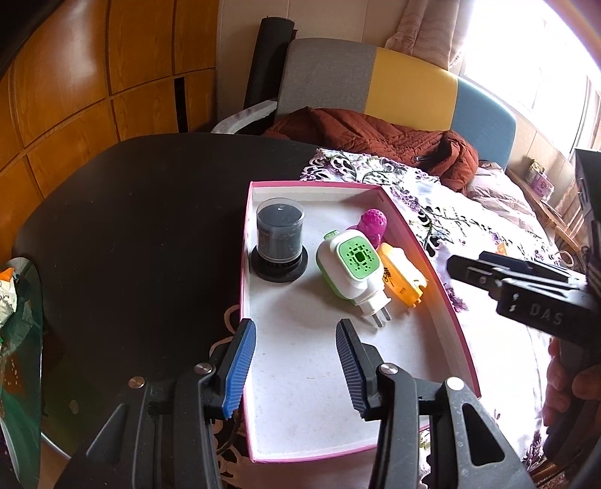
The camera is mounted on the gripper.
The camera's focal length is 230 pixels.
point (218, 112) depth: 1159 mm
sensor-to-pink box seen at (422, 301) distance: 215 mm
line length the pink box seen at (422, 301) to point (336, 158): 288 mm
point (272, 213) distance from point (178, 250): 129 mm
